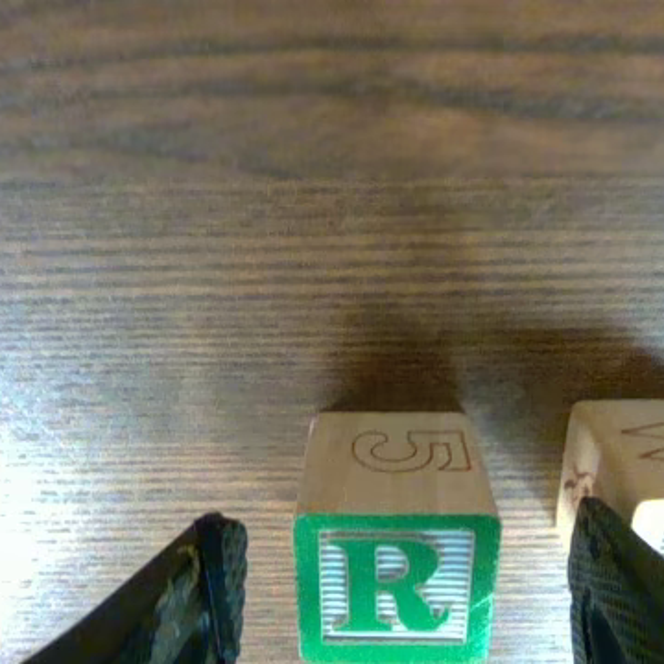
Q: Guess how far the wooden cube seen at [395, 515] is from the lens.
A: I'd estimate 86 mm.
Q: sideways move needed to align with the wooden cube seen at [395, 515]?
A: Around 2 mm right.
